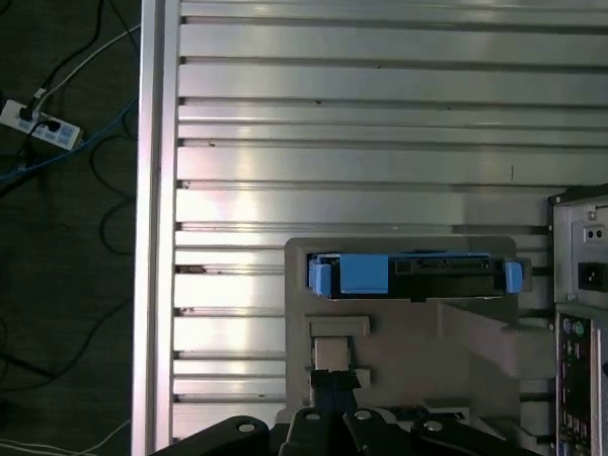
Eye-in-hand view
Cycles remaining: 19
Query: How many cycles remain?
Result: 19 cycles
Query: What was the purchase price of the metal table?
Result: The photo does not show what the metal table cost.
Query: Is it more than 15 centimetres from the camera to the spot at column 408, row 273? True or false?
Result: True.
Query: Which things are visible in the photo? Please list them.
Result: Ridged metal table, grey plate, blue and black part, power strip, cables, computer casing, gripper
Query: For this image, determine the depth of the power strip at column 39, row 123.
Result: 118.7 centimetres.
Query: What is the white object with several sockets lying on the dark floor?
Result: It is a power strip.
